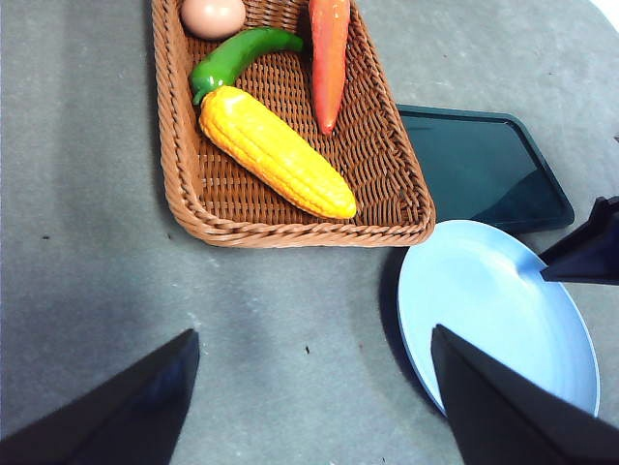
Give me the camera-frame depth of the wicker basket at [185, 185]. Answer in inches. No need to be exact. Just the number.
10
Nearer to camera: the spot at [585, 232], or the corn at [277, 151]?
corn at [277, 151]
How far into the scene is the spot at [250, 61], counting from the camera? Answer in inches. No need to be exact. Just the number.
15
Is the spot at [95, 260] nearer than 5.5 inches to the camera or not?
Nope
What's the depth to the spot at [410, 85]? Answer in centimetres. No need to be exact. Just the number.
53
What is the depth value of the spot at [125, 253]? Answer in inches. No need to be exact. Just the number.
12
